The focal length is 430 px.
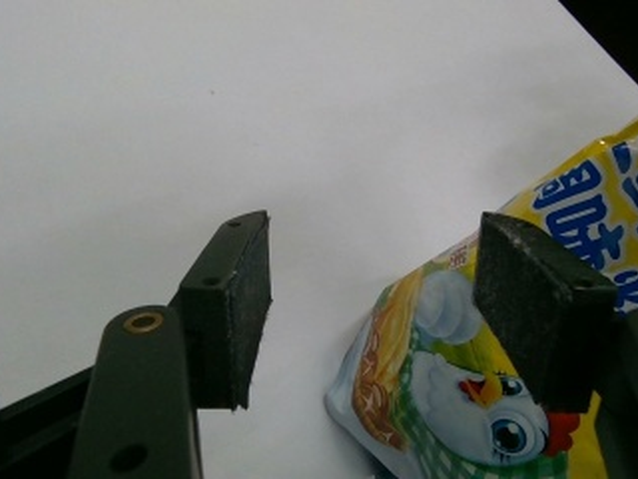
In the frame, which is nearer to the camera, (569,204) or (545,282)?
(545,282)

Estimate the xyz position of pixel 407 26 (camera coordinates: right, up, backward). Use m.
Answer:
(0.078, 0.186, -0.376)

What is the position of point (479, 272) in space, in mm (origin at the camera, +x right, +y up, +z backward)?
(38, -8, -101)

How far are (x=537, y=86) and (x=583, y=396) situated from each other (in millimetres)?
418

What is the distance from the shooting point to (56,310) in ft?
0.566

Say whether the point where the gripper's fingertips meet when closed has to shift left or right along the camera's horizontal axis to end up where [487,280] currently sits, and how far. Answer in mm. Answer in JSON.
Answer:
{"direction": "right", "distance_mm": 25}

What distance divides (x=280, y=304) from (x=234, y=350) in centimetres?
13.3

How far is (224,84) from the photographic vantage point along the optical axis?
264mm

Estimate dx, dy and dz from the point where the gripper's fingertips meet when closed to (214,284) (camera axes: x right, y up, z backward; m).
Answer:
(-0.031, -0.006, 0.035)

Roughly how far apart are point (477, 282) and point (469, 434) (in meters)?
0.062

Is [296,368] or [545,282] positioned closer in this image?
[545,282]

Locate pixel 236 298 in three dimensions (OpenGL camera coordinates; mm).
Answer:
(-15, -11, -78)

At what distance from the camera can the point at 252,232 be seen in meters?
0.094

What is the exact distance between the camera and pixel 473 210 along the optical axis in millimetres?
295

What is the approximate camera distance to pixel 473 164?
0.320 metres

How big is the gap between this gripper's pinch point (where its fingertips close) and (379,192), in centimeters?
16.4

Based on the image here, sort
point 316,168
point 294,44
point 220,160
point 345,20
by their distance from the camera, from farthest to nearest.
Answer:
1. point 345,20
2. point 294,44
3. point 316,168
4. point 220,160

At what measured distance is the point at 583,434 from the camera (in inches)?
4.56

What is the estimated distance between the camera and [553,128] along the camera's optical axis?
0.389m

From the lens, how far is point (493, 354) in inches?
5.35

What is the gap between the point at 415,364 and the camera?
6.02 inches

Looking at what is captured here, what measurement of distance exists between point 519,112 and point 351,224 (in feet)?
0.755

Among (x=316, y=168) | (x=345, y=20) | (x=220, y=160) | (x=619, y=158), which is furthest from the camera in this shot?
(x=345, y=20)

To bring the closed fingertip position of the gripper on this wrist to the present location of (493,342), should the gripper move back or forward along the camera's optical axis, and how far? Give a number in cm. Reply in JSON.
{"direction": "forward", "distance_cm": 2.5}

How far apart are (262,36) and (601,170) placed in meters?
0.242

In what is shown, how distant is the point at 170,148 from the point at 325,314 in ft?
0.386

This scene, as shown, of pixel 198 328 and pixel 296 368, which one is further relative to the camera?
pixel 296 368
